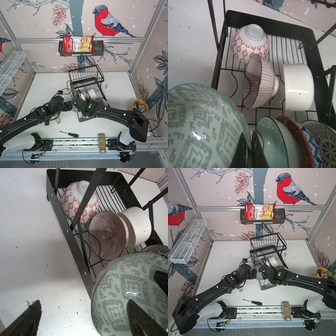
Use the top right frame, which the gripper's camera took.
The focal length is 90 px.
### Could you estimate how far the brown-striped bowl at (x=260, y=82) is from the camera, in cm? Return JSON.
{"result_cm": 15.7}

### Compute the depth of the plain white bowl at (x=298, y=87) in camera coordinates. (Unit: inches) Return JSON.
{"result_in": 7.1}

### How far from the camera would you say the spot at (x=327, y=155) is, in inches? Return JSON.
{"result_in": 7.1}

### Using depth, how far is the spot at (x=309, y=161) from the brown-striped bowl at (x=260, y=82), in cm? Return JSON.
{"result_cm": 11.9}

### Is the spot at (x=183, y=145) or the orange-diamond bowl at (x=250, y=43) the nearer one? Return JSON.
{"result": "spot at (x=183, y=145)"}

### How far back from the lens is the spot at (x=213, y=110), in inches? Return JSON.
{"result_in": 5.0}

